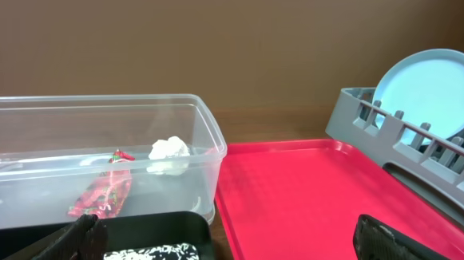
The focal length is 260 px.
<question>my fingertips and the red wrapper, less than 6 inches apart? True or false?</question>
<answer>False.</answer>
